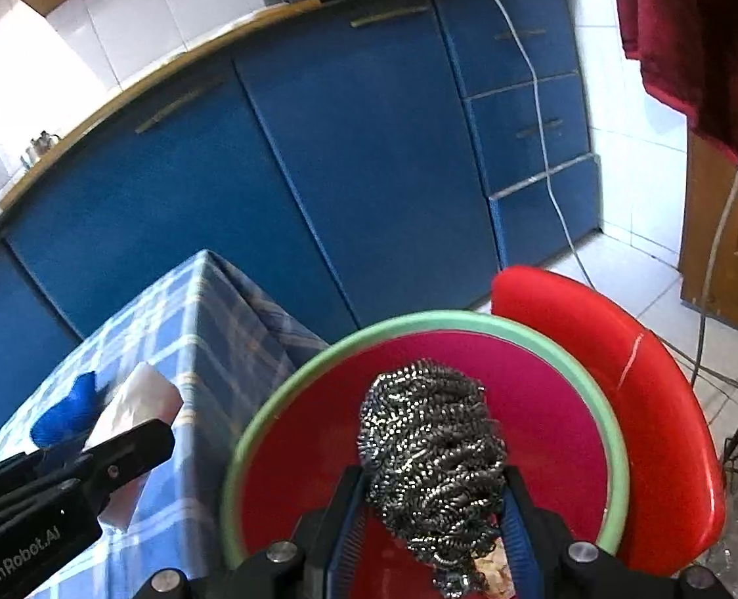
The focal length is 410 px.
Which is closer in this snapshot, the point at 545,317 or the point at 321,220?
the point at 545,317

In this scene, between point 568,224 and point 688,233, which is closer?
point 688,233

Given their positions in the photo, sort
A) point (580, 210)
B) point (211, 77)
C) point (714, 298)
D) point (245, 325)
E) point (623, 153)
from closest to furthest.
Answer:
point (245, 325) → point (211, 77) → point (714, 298) → point (623, 153) → point (580, 210)

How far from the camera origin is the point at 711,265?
29.4cm

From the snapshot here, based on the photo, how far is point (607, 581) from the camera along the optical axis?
0.050 m

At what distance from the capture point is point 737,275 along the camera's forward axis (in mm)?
582

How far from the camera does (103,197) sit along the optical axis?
0.532 m

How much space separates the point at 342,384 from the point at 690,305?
2.954 ft

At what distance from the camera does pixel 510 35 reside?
0.695 metres

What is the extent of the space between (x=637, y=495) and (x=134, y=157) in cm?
73.4

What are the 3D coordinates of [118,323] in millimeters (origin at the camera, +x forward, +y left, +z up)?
(410, 297, -14)

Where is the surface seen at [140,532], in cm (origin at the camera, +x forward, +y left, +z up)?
(16.7, 13.1, -11.7)

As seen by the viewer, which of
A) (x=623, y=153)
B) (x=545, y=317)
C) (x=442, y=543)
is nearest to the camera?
(x=442, y=543)

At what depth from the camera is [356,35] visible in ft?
1.951

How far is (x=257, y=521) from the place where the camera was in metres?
0.216

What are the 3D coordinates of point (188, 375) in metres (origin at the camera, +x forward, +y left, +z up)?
(0.257, 0.127, -0.047)

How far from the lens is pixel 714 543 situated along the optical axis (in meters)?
0.119

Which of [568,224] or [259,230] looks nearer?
[259,230]

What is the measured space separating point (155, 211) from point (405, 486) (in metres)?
0.640

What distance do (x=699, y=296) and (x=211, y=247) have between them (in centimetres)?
102.5

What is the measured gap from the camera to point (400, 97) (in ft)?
2.237

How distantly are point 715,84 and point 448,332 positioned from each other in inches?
24.06

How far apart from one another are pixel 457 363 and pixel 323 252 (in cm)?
49.8
